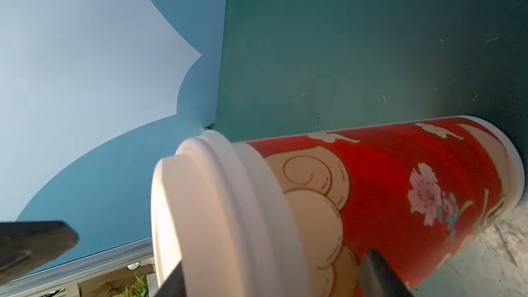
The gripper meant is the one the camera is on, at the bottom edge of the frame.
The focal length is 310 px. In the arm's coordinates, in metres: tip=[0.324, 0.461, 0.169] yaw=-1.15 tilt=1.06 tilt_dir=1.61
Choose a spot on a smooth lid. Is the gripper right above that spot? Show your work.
Smooth lid: at (229, 246)
Going straight down, the gripper lands at: (505, 185)
Offset right in the picture ≈ 0.008 m, ignoring height (the point only appears left of the landing spot because of the viewpoint)
Offset up in the picture ≈ 0.020 m, ignoring height (the point only appears below the landing spot because of the viewpoint)
Picture right, in the arm's axes = (cos(yaw), sin(yaw)) = (cos(-1.15), sin(-1.15)) = (0.408, -0.913)
Picture up, in the arm's axes = (-sin(yaw), cos(yaw)) = (0.913, 0.408)
Move = offset right · picture right + offset up · picture up = 0.008 · (0.408, -0.913) + 0.020 · (0.913, 0.408) = (0.022, 0.001) m
Target = tip + move = (0.324, 0.461) + (0.022, 0.001) = (0.346, 0.462) m
Length of the move = √(0.022² + 0.001²) = 0.022 m
Lined up (within 0.02 m)? 0.022 ≥ 0.02, so no
